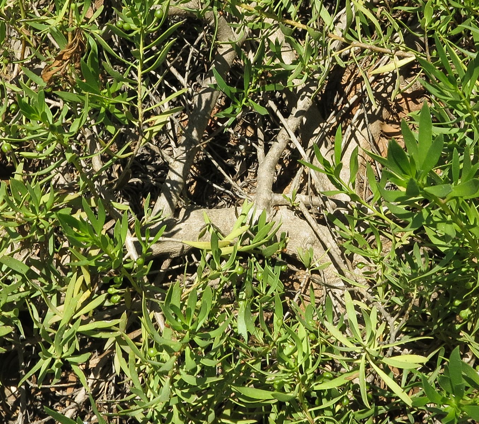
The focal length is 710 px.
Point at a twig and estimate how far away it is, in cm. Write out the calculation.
Position in the image: (328, 34)
Edge pixels: (239, 5), (413, 56)
Size in the image = √((413 − 239)² + (56 − 5)²) = 181 px
Actual size ≈ 13.9 cm
Distance = focal length × actual size ÷ size in the image = 710 × 13.9 ÷ 181 = 54.5 cm
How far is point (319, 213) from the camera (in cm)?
60.5
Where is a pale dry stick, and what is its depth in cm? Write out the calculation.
Position in the image: (198, 120)
Edge pixels: (155, 227), (231, 28)
Size in the image = √((231 − 155)² + (227 − 28)²) = 213 px
Actual size ≈ 18.3 cm
Distance = focal length × actual size ÷ size in the image = 710 × 18.3 ÷ 213 = 61.0 cm
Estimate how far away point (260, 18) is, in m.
0.534
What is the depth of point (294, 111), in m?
0.611
